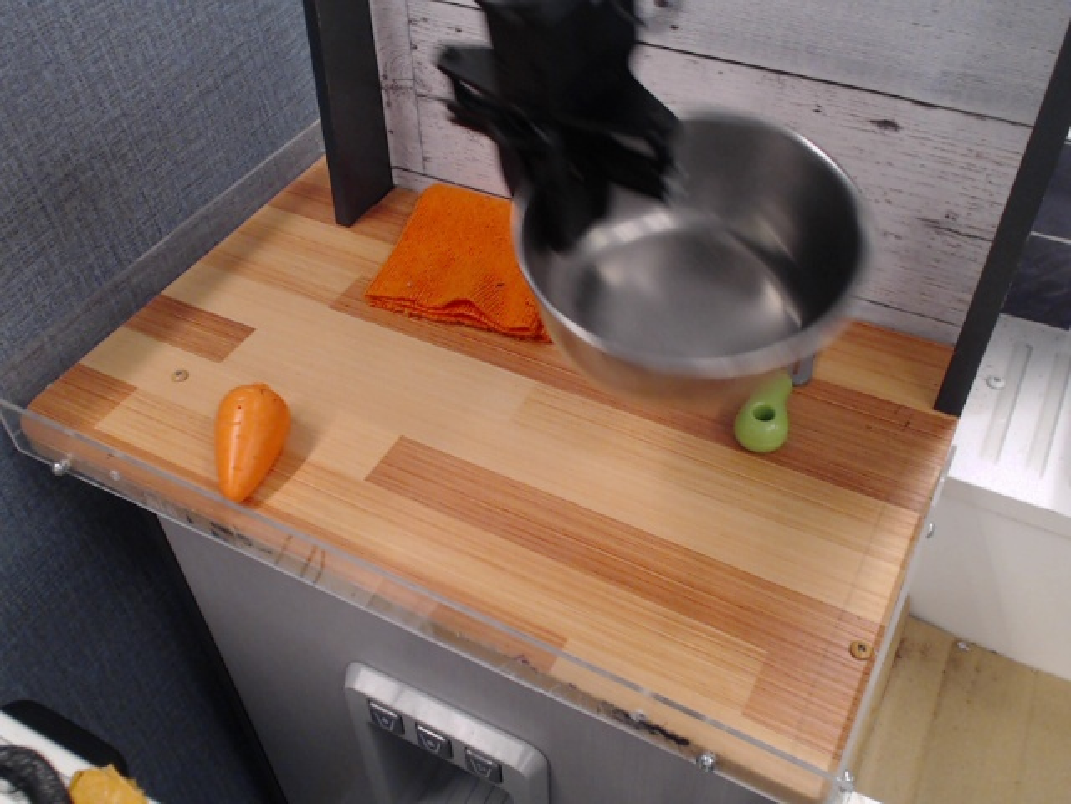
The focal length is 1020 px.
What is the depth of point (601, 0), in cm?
32.6
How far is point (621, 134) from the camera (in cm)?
33.0
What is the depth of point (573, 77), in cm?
33.2
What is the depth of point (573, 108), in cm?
33.9
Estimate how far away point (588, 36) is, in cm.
32.9
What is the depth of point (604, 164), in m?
0.351
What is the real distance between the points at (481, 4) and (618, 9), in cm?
5.3
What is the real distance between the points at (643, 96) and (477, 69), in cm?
6.3
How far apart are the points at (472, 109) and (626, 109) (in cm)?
6.9
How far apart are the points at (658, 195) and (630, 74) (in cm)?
4.2
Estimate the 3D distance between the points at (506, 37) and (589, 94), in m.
0.035
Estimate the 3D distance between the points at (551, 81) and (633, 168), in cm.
4.1
